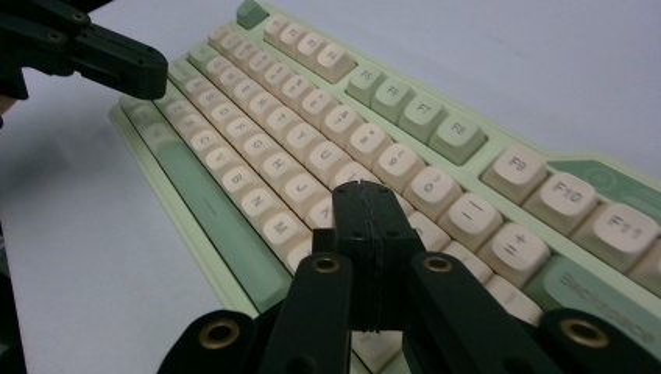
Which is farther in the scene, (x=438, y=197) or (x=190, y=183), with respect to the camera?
(x=190, y=183)

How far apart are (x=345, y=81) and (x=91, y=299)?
18.1 centimetres

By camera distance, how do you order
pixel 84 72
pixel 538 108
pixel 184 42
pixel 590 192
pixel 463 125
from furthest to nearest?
1. pixel 184 42
2. pixel 538 108
3. pixel 84 72
4. pixel 463 125
5. pixel 590 192

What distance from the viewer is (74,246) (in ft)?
0.66

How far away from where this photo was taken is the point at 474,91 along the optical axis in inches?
8.08

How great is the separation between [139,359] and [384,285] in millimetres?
143

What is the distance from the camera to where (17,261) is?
0.667 feet

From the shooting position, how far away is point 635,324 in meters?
0.10

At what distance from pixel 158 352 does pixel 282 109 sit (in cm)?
13.3

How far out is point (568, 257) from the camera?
0.12m

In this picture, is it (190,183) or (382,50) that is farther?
(382,50)

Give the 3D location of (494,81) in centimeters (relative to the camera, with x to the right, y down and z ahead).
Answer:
(10.1, -6.4, 20.6)

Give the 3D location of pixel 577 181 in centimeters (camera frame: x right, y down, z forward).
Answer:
(8.8, -0.2, 12.0)

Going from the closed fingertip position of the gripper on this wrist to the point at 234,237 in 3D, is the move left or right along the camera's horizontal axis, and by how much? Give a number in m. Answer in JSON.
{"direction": "left", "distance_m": 0.051}

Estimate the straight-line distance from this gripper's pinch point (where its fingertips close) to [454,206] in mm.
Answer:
43

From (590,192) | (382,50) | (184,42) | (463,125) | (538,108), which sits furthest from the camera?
(184,42)

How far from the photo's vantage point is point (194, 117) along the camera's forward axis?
7.80 inches

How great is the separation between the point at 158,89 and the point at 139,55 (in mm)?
18

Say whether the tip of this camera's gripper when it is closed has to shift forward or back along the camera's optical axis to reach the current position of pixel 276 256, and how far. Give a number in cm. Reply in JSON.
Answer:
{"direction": "forward", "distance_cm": 3.2}

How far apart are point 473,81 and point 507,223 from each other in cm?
12.0

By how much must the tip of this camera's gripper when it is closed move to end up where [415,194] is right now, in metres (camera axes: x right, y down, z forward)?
(0.026, -0.004, 0.025)

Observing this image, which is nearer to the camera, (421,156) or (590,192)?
(590,192)

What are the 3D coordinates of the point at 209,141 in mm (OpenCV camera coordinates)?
(-66, -25, 185)

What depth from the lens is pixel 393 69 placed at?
0.23 meters

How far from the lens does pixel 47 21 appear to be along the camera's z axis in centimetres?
16.2

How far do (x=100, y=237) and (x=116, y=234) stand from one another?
1.0 cm

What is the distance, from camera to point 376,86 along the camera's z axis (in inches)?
6.77
